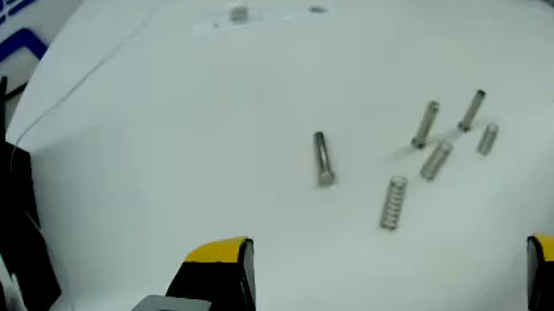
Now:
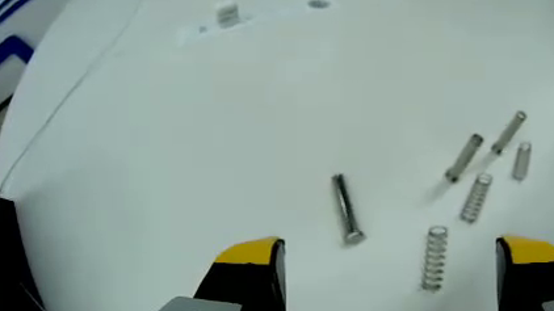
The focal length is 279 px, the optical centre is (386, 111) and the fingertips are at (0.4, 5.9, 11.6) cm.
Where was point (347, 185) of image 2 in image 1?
[326, 140]
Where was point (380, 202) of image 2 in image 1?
[352, 157]
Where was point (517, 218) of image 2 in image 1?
[478, 185]
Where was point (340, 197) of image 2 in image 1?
[320, 149]
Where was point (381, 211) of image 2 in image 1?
[352, 163]
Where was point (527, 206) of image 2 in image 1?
[488, 177]
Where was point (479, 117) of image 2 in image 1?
[450, 101]
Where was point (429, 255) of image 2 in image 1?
[389, 201]
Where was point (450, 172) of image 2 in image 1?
[416, 139]
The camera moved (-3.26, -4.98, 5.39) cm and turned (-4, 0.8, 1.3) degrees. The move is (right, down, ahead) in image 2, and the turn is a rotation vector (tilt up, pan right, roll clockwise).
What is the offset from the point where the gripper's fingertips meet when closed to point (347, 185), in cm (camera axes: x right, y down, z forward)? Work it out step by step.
Match in image 1: (326, 140)
Lens distortion: small
Corrected for the turn = (326, 140) rotated by (4, -0.8, -1.3) degrees = (323, 122)
Shift in y = 122 - 185 = -63 px
Pixels from centre = 122 - 111 = 11 px
Depth = (focal length * move down - pixels from centre * move ahead) / shift = (279 * (-4.98) - 11 * 5.39) / (-63) = (-1389.42 - 59.29) / (-63) = -1448.71 / (-63) = 23.0 cm
Right of the camera = (x - centre x) * depth / focal length = (347 - 386) * 23.0 / 279 = -3.2 cm
Down from the camera = (y - centre y) * depth / focal length = (185 - 111) * 23.0 / 279 = 6.1 cm
From the fingertips = (right, down, depth) - fingertips = (-3.2, 6.1, 23.0) - (0.4, 5.9, 11.6) = (-3.6, 0.2, 11.4) cm
Between the fingers? no
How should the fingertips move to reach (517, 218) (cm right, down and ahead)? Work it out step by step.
Match in image 1: (478, 185)
Lens distortion: too large to triangulate
Estimated depth ~ 23.9 cm
Right of the camera ~ 13.0 cm
Down from the camera ~ 10.6 cm
From the fingertips = (right, down, depth) - fingertips = (13.0, 10.6, 23.9) - (0.4, 5.9, 11.6) = (12.6, 4.7, 12.3) cm
Between the fingers? no
